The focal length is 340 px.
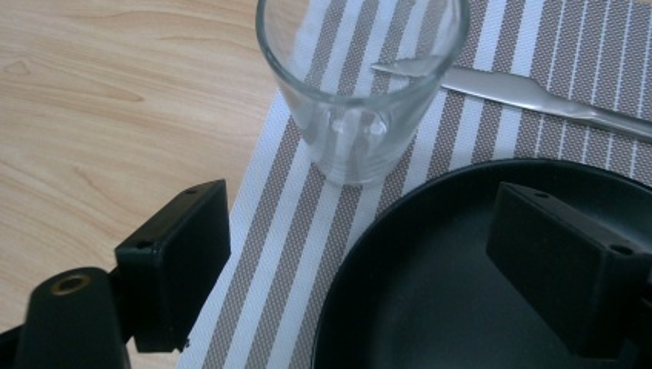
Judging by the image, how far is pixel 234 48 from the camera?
22.9 centimetres

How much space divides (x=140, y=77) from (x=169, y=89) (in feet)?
0.082

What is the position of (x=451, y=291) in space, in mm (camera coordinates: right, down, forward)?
(67, 57, 176)

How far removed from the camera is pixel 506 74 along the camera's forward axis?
205mm

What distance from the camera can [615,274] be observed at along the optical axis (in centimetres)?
6.1

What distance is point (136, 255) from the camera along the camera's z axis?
6.2cm

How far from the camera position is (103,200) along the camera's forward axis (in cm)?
21.1

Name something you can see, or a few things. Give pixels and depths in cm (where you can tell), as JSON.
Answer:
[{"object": "black plate", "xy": [462, 306], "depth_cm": 17.4}, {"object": "clear empty glass", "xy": [362, 85]}, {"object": "striped placemat", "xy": [285, 260], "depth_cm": 19.2}, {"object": "knife", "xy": [538, 99], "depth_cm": 19.9}]

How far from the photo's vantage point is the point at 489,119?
0.202 metres

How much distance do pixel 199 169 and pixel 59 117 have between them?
112mm

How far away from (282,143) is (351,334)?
0.381 ft

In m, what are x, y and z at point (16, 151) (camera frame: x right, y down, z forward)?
(-0.210, -0.022, 0.225)

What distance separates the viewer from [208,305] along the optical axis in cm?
19.0

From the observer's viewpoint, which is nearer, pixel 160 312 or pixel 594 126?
pixel 160 312

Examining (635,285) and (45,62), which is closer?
(635,285)

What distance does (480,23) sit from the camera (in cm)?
21.7

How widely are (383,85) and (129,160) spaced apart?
17.1cm

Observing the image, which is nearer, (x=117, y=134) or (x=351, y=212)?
(x=351, y=212)
